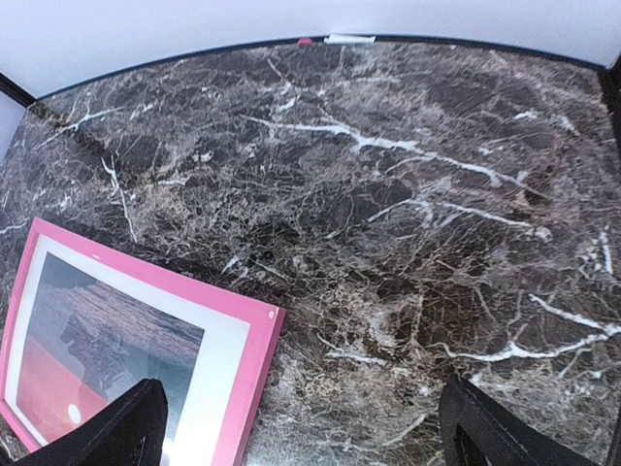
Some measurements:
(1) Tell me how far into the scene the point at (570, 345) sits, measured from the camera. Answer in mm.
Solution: 203
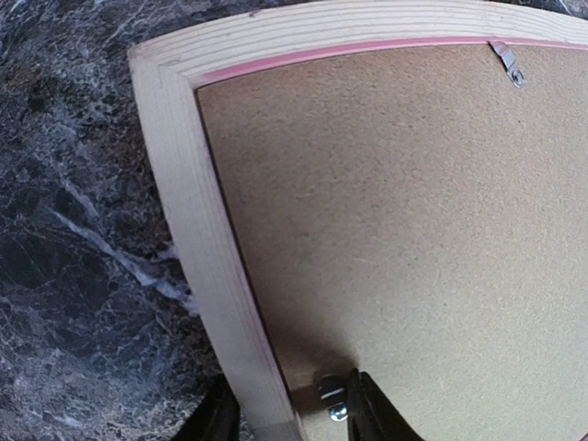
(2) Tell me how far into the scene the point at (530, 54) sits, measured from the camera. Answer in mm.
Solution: 98
